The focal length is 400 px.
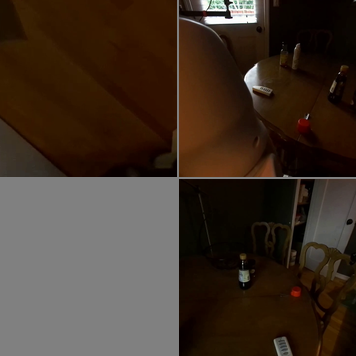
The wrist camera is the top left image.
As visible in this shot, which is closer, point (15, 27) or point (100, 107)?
point (15, 27)

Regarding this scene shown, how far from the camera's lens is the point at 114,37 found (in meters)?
1.198

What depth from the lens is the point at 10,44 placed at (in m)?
1.290

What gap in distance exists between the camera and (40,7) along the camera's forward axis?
1178 mm

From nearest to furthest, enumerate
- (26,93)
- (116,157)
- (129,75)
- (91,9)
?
(91,9) < (129,75) < (26,93) < (116,157)

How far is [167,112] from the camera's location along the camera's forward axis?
4.461 ft

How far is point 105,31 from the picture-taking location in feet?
3.900

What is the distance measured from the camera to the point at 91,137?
59.74 inches

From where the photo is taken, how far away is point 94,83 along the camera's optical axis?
4.365 ft

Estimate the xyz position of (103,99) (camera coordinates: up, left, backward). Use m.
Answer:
(-0.036, -0.055, -1.372)

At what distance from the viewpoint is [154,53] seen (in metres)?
1.206

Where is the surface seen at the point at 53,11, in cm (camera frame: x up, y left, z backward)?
(21.7, 9.3, -117.8)

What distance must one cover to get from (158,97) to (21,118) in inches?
20.19

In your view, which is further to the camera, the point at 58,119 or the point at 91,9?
the point at 58,119

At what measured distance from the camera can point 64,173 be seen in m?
1.683

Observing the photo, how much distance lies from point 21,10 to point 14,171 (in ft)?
1.954

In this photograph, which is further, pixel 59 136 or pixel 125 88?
pixel 59 136

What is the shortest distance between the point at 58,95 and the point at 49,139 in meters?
0.243

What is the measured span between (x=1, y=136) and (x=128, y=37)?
61.4 centimetres

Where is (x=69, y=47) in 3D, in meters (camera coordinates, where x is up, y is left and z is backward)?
(0.123, 0.053, -1.254)

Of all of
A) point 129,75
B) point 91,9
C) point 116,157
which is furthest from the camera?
point 116,157

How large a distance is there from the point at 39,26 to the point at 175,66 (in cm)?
42.2

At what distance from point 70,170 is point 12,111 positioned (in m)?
0.363
